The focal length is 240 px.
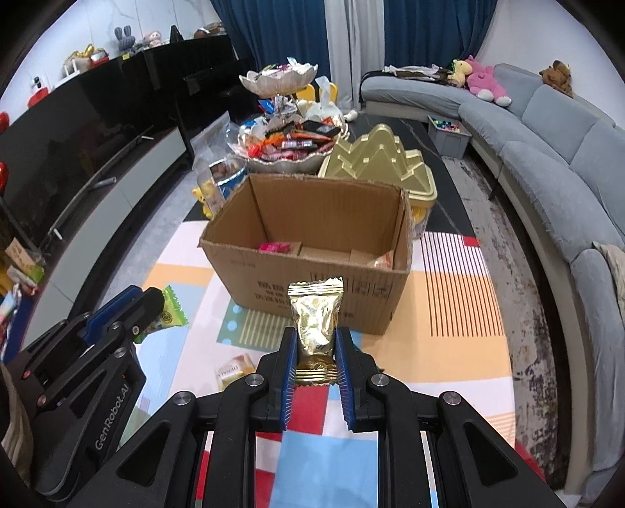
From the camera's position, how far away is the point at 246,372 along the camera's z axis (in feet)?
0.954

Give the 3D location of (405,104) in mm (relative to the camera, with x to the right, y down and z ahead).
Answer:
(657, -1207, 1375)

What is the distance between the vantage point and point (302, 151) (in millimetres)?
473

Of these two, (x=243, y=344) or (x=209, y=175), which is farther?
(x=209, y=175)

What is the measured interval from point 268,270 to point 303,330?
0.152 meters

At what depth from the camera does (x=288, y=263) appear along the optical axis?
23.7 cm

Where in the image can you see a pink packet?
[275, 246]

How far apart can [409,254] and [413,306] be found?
0.162 m

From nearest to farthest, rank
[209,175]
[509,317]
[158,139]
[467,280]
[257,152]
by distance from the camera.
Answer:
[467,280] < [209,175] < [257,152] < [509,317] < [158,139]

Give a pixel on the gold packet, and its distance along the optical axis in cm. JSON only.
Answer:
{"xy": [315, 324], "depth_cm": 11.5}

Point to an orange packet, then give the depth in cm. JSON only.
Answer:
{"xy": [381, 260], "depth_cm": 33.6}

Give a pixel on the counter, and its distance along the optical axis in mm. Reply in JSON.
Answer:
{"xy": [449, 313], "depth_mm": 336}

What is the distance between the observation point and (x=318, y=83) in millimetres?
632

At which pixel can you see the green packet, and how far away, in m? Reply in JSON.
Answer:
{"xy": [172, 313], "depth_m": 0.146}

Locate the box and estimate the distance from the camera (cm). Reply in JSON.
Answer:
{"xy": [309, 270], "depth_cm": 23.5}

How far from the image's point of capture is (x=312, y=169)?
47.4 centimetres

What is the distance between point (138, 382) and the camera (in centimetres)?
7.4

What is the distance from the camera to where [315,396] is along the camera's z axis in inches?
11.27

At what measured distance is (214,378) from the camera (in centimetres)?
30.8

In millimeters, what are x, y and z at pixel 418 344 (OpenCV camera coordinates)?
(149, 109, 314)

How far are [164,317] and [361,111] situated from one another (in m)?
2.528

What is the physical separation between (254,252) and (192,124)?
1.831m

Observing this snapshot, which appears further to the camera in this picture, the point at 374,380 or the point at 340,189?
the point at 340,189
